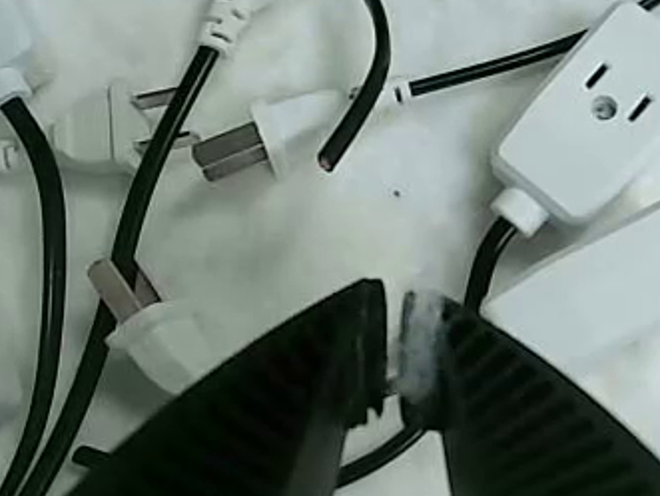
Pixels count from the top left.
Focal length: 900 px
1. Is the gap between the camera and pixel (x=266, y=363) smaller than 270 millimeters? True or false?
true
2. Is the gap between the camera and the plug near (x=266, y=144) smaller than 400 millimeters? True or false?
true
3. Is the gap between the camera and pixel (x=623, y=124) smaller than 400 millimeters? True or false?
true
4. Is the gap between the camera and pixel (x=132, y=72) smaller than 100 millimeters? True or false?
false
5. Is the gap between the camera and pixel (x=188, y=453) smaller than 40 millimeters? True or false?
false
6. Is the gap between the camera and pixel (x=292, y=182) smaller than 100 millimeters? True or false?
false
